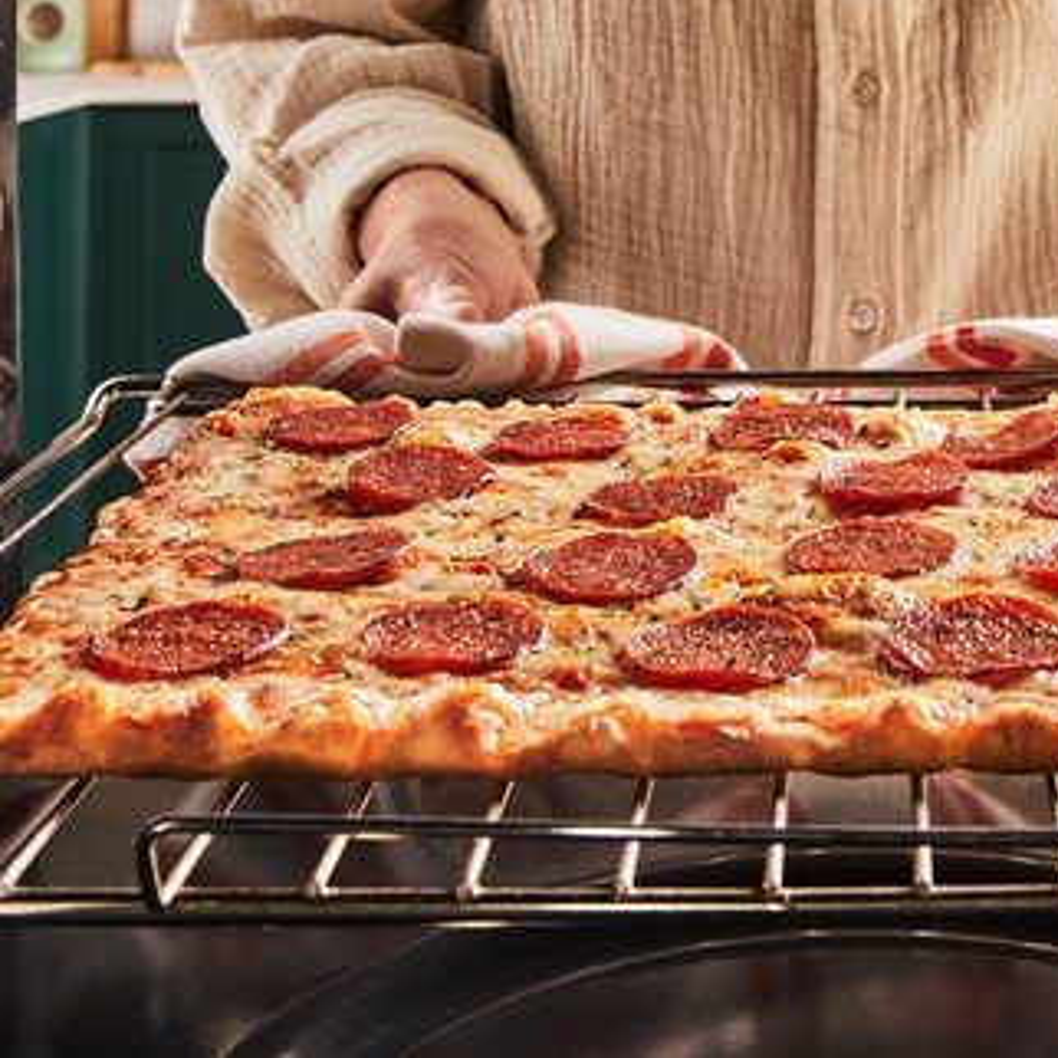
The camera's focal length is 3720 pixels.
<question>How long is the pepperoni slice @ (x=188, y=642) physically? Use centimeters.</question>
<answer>6.0</answer>
